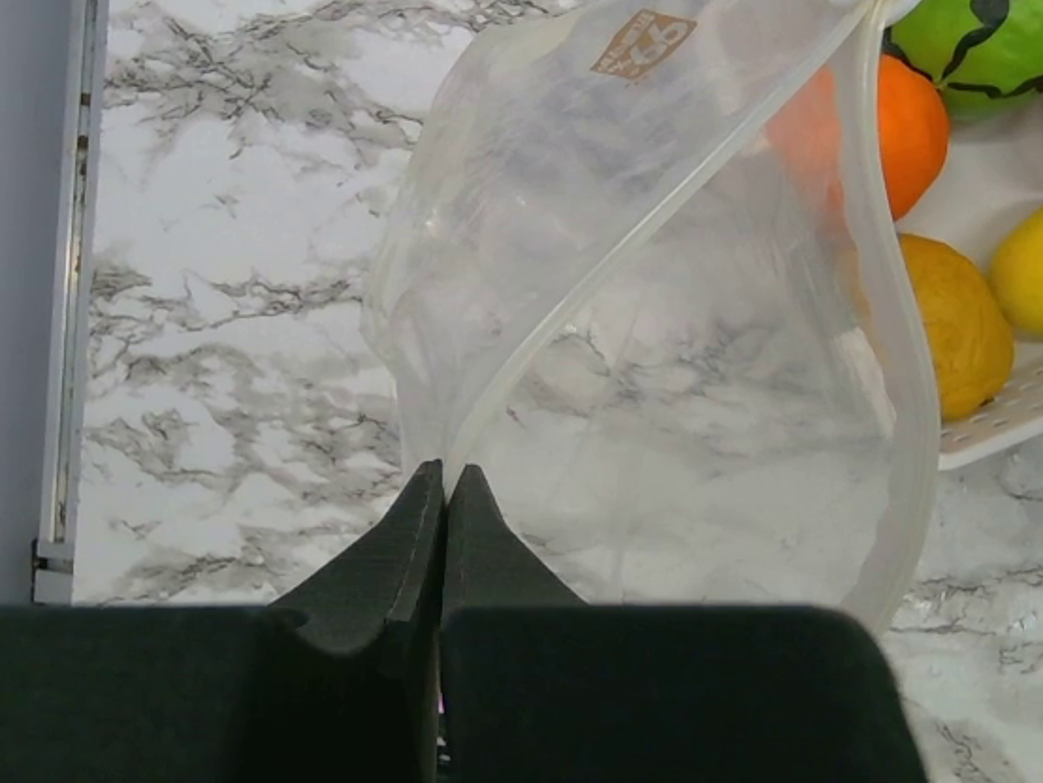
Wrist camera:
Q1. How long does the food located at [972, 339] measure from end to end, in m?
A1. 0.069 metres

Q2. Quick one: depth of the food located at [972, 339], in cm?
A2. 30.0 centimetres

